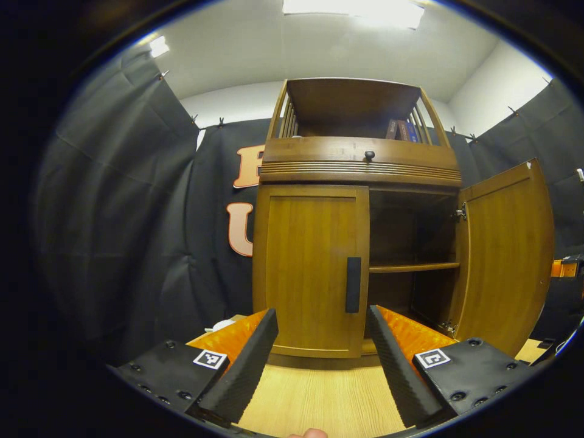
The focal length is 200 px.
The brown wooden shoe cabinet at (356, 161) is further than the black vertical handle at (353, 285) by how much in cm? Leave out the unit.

7.7

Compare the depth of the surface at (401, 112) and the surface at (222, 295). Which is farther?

surface at (222, 295)

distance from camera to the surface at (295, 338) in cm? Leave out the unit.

41.9

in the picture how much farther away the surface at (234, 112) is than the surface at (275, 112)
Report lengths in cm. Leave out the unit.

129.9

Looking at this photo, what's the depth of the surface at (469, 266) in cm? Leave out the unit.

32.0

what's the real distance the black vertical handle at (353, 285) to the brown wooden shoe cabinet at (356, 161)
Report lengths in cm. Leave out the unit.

34.9

